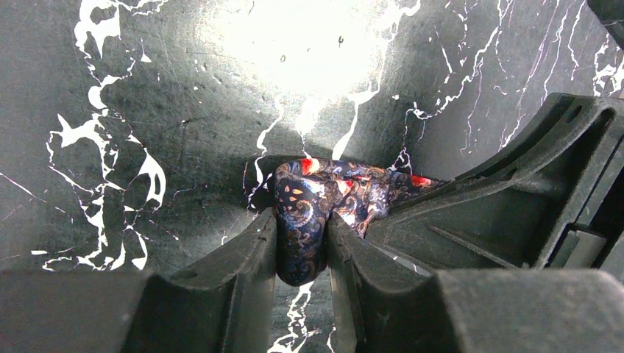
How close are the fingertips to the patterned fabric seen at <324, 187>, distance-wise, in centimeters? ~2.6 cm
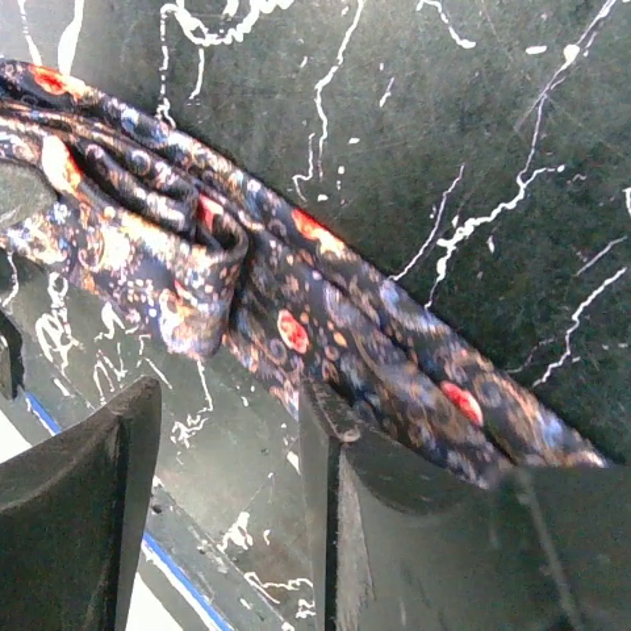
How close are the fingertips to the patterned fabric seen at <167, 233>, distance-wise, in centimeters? ~4.3 cm
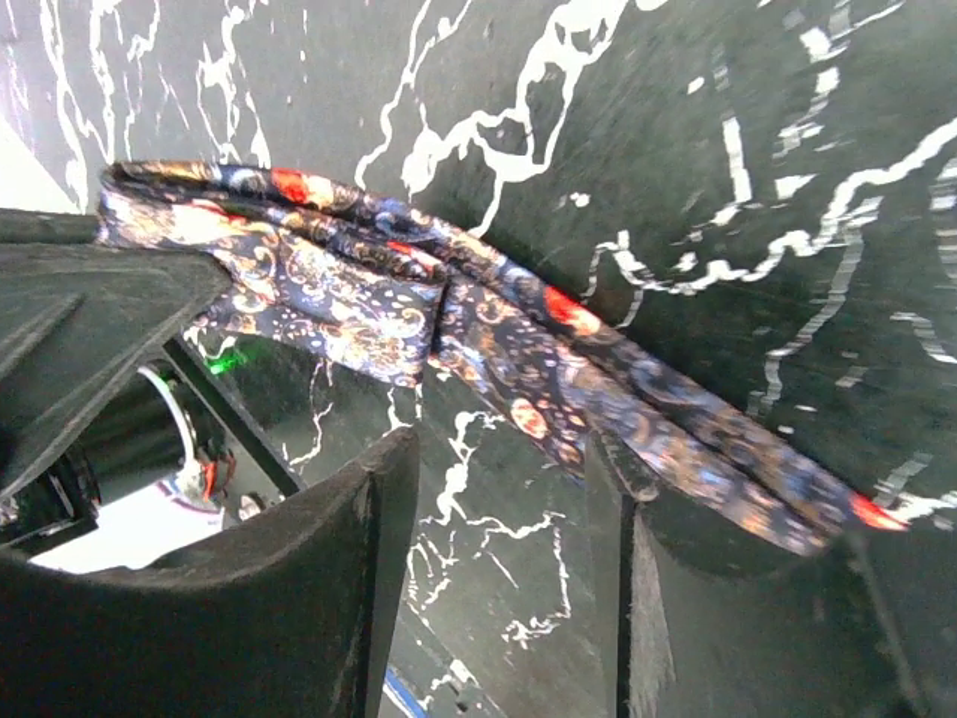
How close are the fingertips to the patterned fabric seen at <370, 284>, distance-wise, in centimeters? ~5.9 cm
